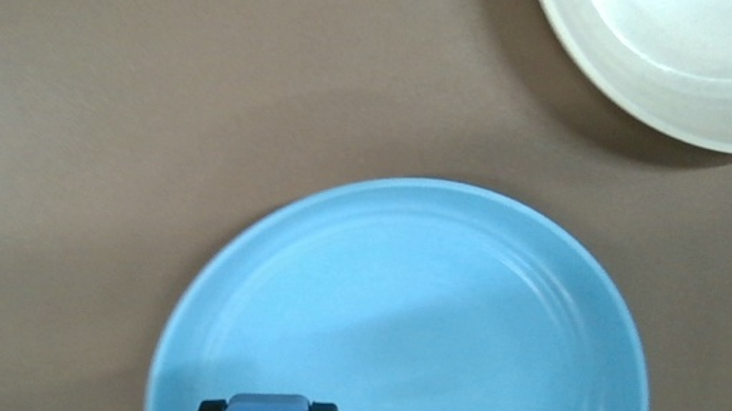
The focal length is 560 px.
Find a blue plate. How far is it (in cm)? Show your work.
Position in the image: (472, 342)
Opposite edges: (189, 288), (646, 404)
Apparent size = √((646 − 189)² + (404 − 288)²) = 471 px
True size ≈ 18.3 cm
Depth = focal length × true size ÷ apparent size = 560 × 18.3 ÷ 471 = 21.8 cm
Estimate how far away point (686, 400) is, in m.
0.24
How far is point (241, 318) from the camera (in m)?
0.23
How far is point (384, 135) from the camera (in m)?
0.22
